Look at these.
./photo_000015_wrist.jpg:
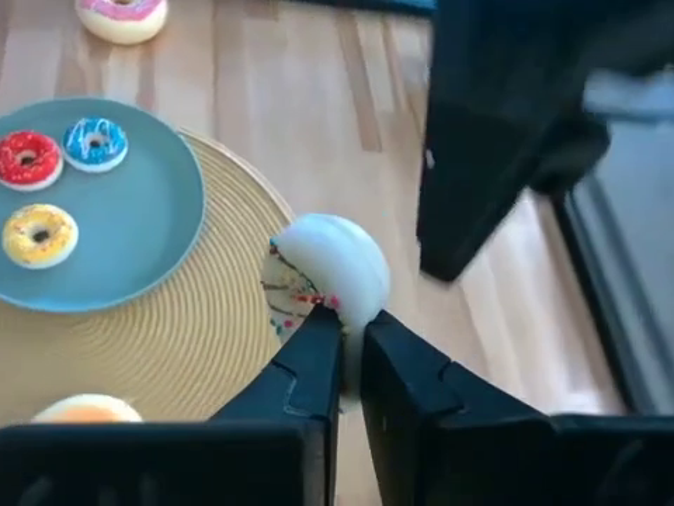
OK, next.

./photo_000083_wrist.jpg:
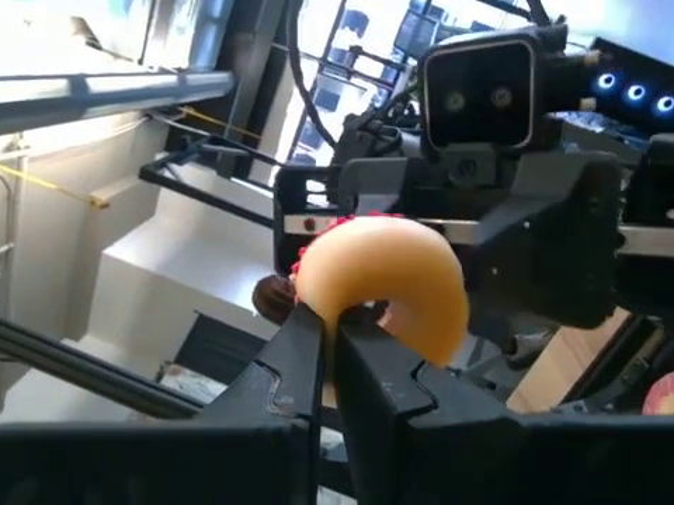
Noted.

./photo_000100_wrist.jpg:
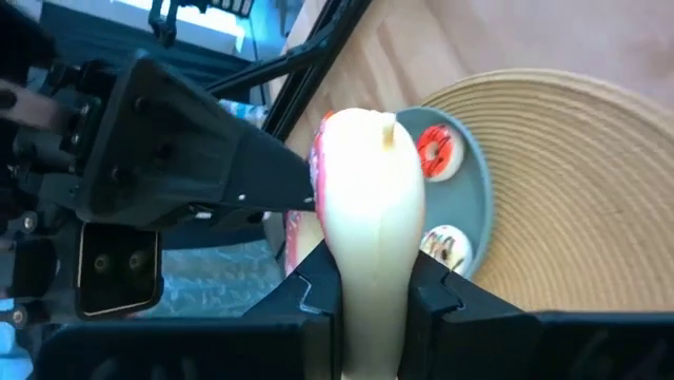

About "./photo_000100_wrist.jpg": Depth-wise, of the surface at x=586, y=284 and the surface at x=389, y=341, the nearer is the surface at x=389, y=341.
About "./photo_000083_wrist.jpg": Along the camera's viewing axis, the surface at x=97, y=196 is four hundred sixteen centimetres out.
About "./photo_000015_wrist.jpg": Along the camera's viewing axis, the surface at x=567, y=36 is eleven centimetres out.
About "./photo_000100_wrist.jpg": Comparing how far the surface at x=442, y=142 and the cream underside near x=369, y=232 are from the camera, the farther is the surface at x=442, y=142.
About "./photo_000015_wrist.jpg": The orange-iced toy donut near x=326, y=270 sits ten centimetres from the camera.
